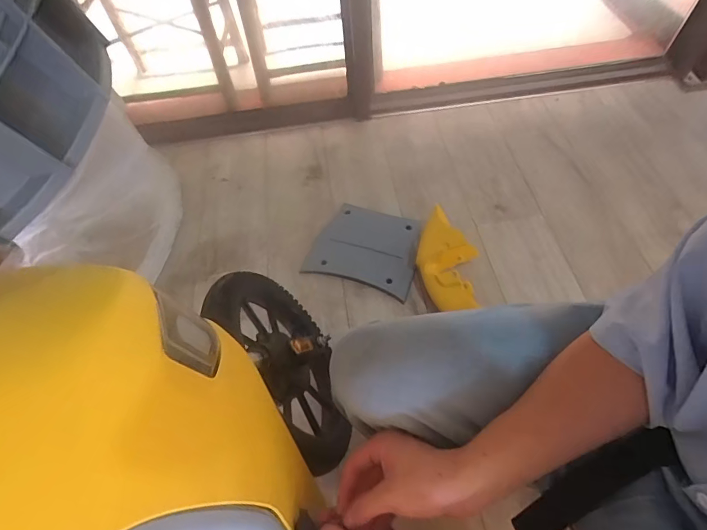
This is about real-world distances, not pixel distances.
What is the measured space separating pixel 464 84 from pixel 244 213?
33.45 inches

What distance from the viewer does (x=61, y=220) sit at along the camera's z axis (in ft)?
3.24

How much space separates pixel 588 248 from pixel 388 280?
582mm

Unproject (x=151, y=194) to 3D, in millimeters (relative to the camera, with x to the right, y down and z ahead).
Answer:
(-559, -198, 1096)

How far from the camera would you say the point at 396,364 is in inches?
15.19

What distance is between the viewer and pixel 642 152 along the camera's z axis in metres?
1.27

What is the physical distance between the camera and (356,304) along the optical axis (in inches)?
39.38

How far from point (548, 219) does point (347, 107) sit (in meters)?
0.76

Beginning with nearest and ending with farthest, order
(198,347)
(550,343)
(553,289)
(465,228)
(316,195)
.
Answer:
1. (198,347)
2. (550,343)
3. (553,289)
4. (465,228)
5. (316,195)

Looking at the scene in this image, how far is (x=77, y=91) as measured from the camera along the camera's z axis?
0.22 meters

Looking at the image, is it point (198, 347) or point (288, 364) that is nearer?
point (198, 347)

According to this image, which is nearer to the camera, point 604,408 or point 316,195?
point 604,408

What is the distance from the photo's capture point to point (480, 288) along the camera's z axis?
100.0cm

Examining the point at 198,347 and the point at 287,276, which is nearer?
the point at 198,347

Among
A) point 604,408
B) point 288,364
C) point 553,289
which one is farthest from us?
point 553,289

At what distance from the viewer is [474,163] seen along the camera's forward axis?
1215mm

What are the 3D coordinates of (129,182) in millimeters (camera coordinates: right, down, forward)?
(-591, -220, 1044)

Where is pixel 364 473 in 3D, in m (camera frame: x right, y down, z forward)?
(0.011, 0.207, 0.395)

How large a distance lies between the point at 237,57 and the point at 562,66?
1262 mm

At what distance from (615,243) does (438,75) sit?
3.115ft

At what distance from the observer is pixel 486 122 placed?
1.36 meters

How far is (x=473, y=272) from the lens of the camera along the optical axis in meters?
1.02

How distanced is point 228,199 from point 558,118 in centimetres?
116.4
